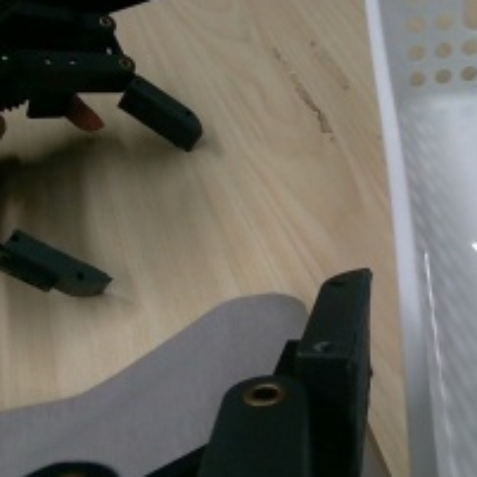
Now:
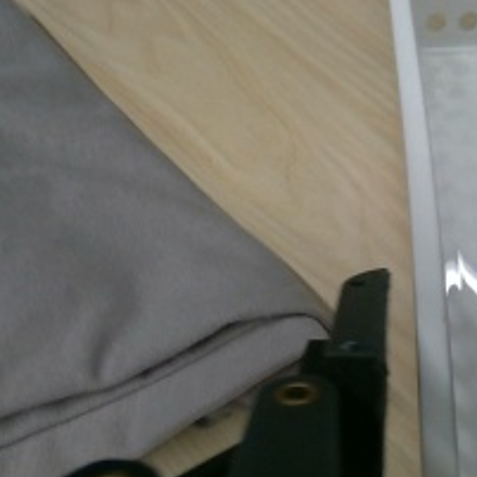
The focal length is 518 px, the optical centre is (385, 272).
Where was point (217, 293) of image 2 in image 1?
out of view
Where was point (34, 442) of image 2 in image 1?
out of view
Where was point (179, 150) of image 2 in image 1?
out of view
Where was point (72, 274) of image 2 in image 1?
out of view
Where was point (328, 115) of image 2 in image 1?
out of view
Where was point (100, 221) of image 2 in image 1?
out of view
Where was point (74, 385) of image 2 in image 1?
out of view
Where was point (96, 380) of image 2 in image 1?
out of view
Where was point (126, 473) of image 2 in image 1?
on the gripper
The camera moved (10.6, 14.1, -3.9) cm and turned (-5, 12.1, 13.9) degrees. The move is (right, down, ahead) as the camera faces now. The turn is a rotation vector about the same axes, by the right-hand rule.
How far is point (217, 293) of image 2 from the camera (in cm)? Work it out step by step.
Same point in image 1: out of view, so can't triangulate
Estimated depth ≈ 14.9 cm
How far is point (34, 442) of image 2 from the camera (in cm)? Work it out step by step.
Same point in image 1: out of view, so can't triangulate
Estimated depth ≈ 13.1 cm
